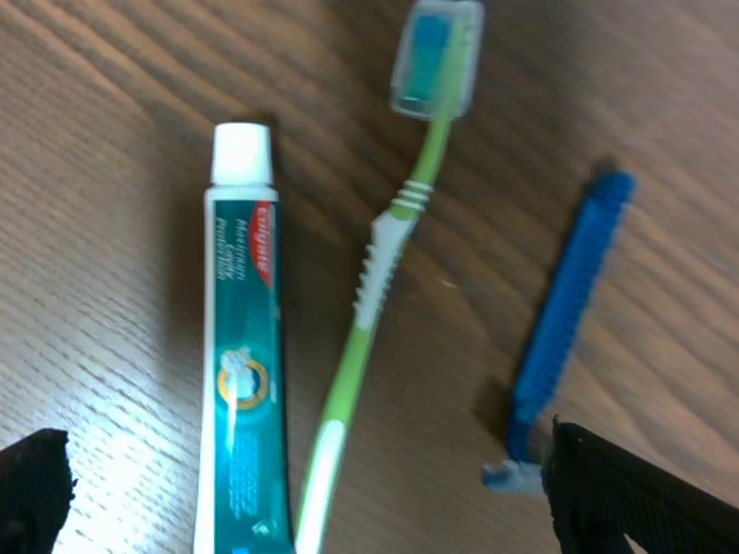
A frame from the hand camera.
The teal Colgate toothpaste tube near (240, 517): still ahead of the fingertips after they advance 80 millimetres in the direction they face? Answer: no
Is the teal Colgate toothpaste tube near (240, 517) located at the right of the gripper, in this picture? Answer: no
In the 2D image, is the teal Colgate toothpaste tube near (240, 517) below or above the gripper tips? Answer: below
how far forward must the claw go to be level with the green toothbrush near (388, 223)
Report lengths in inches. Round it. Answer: 3 inches
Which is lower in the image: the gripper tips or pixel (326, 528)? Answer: pixel (326, 528)
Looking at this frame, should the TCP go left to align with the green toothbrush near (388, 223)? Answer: no
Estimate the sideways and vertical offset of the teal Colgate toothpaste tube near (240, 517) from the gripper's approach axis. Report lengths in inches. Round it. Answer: left: 1 inch, down: 3 inches
